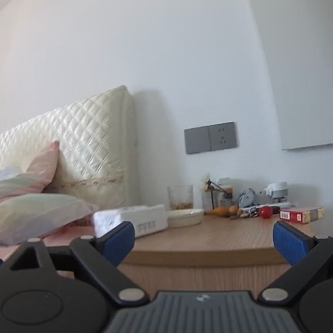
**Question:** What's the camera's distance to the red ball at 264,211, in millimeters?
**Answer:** 495 millimeters.

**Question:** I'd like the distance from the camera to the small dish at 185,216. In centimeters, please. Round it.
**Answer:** 55 centimeters.

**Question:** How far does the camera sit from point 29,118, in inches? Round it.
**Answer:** 46 inches.

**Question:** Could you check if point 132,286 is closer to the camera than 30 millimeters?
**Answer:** Nope.

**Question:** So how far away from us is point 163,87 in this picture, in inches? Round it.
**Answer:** 34 inches.

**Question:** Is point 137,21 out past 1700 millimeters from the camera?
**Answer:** Nope.

